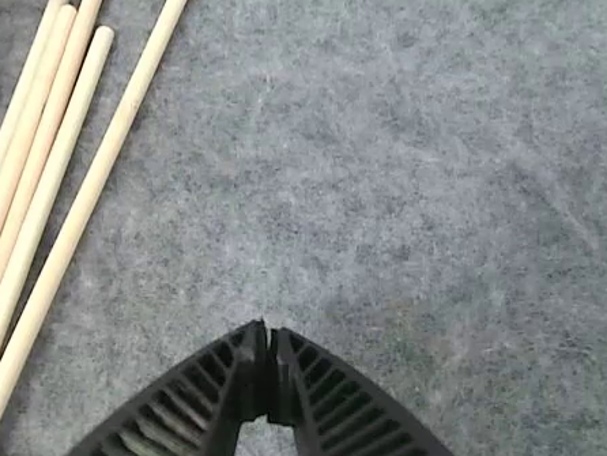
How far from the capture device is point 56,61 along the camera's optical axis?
19.7 centimetres

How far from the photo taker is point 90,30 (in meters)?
0.20

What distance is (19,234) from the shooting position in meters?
0.18

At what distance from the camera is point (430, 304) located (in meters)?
0.17

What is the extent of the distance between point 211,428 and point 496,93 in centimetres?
13.6

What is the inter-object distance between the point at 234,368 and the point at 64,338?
0.253 feet

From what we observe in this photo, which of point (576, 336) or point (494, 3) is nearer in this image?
point (576, 336)

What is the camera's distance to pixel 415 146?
182mm

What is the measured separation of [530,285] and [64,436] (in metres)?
0.13

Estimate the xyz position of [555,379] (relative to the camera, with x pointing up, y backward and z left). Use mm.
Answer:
(-39, -155, -64)

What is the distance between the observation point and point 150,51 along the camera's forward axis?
196 mm

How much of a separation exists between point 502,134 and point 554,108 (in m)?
0.02

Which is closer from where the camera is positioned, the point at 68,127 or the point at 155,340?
the point at 155,340

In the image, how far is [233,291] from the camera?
171 mm

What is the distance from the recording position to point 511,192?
174mm

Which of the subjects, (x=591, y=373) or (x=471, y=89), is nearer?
(x=591, y=373)

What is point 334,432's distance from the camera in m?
0.10

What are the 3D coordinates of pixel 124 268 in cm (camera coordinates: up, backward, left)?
(-1.2, -17.6, 5.1)

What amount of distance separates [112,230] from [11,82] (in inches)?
2.53

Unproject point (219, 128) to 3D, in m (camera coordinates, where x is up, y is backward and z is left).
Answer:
(0.030, -0.190, 0.026)

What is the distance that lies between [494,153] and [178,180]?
93mm
